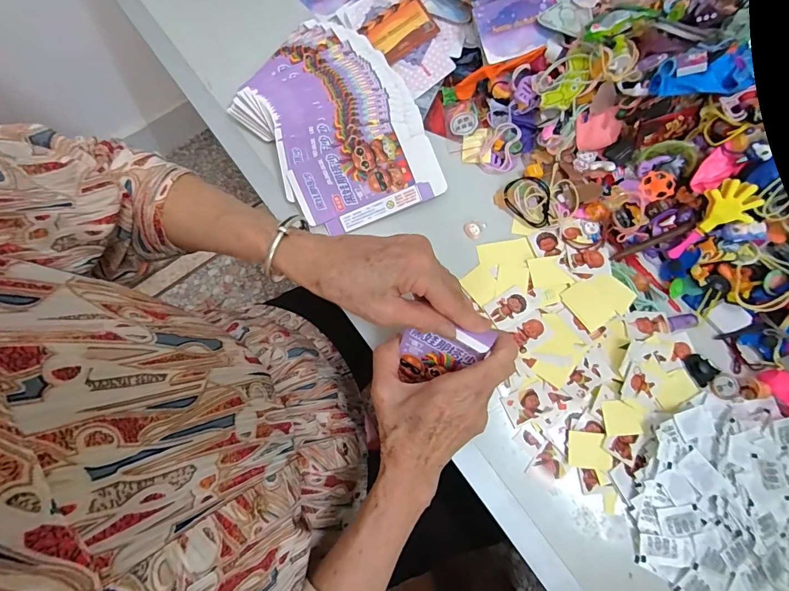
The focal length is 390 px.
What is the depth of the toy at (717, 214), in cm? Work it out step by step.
Endpoints: (668, 250), (763, 204)
Physical size: about 10.0 cm
Size in the image = sqrt((763 - 668)^2 + (250 - 204)^2) = 106 px
Distance = focal length * physical size / size in the image = 390 * 10.0 / 106 = 36.8 cm
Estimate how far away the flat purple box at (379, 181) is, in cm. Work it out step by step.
Endpoints: (298, 205), (433, 149)
Physical size: about 15.2 cm
Size in the image = sqrt((433 - 298)^2 + (205 - 149)^2) = 146 px
Distance = focal length * physical size / size in the image = 390 * 15.2 / 146 = 40.6 cm
